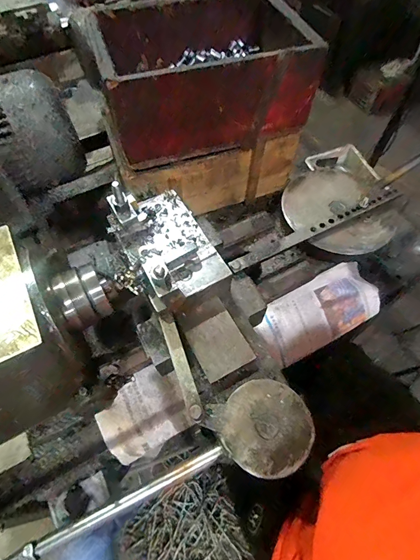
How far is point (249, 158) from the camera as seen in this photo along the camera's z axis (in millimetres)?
647

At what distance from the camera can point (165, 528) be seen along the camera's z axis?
41.05 inches

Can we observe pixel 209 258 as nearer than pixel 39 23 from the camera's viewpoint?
Yes

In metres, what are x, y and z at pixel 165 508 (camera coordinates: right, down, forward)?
(-0.141, 0.709, 1.062)

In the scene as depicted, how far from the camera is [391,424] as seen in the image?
58.3 cm

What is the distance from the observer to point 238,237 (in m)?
0.572

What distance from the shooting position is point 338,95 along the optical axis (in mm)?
2355

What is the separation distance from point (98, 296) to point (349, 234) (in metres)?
0.404

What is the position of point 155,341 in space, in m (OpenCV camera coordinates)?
(-0.074, 0.084, 0.461)

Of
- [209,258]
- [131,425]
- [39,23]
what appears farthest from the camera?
[39,23]

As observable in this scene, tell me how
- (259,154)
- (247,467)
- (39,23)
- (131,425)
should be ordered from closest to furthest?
1. (247,467)
2. (131,425)
3. (259,154)
4. (39,23)

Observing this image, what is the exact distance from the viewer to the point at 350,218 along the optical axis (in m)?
0.545

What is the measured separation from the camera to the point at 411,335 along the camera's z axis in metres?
1.345

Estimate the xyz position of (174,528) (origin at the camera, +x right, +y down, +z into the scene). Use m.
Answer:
(-0.110, 0.755, 1.041)

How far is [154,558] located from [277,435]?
0.946 meters

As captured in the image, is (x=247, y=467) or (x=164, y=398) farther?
(x=164, y=398)

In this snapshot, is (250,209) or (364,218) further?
(250,209)

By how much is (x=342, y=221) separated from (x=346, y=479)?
358mm

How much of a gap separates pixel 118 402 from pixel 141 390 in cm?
3.8

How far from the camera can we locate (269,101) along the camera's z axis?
21.02 inches

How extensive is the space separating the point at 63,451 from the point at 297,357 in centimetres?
42.1

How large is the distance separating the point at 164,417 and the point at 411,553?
394 mm

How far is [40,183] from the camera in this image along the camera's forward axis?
0.568m
